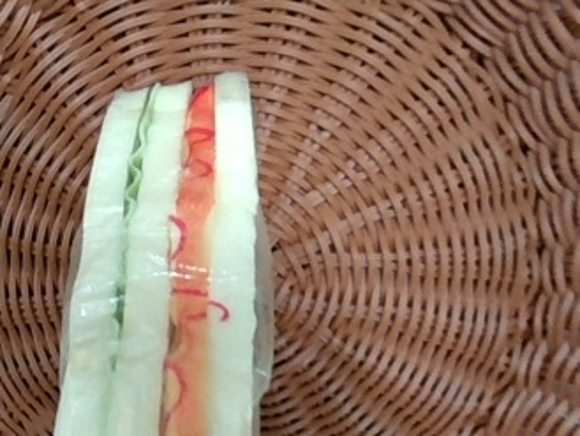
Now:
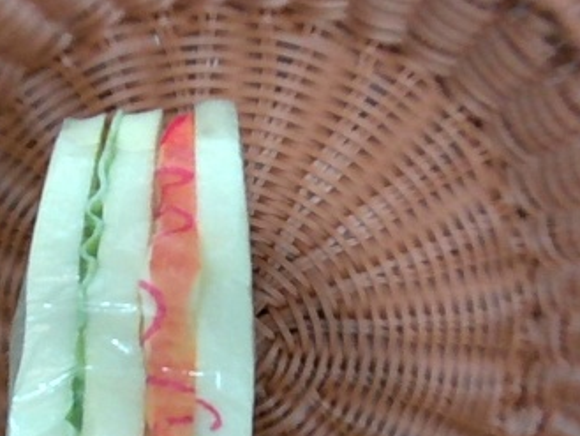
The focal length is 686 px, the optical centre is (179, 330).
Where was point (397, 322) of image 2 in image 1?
[406, 255]
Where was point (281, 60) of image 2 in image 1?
[290, 0]
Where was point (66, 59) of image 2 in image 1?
[80, 3]
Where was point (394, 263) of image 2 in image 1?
[402, 197]
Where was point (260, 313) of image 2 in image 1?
[273, 247]
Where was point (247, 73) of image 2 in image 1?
[257, 13]
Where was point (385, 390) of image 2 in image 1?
[395, 326]
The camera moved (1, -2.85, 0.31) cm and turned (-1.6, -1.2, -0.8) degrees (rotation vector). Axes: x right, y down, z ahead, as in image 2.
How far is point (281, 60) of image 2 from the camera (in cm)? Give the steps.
Same point in image 1: (290, 0)
Lens distortion: small
With the camera's turn undone = (290, 0) rotated by (1.6, 1.2, 0.8) degrees = (311, -23)
Disparity in y = -23 − 60 = -83 px
Pixels from centre = -23 − 330 = -353 px
Depth = (focal length × move down − pixels from centre × move ahead) ÷ disparity = (686 × (-2.85) − (-353) × 0.31) ÷ (-83) = (-1955.1 − (-109.43)) ÷ (-83) = -1845.67 ÷ (-83) = 22.2 cm
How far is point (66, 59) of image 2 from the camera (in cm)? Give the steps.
Same point in image 1: (80, 3)
Lens distortion: small
With the camera's turn undone = (80, 3) rotated by (1.6, 1.2, 0.8) degrees = (98, -21)
Disparity in y = -21 − 59 = -80 px
Pixels from centre = -21 − 330 = -351 px
Depth = (focal length × move down − pixels from centre × move ahead) ÷ disparity = (686 × (-2.85) − (-351) × 0.31) ÷ (-80) = (-1955.1 − (-108.81)) ÷ (-80) = -1846.29 ÷ (-80) = 23.1 cm
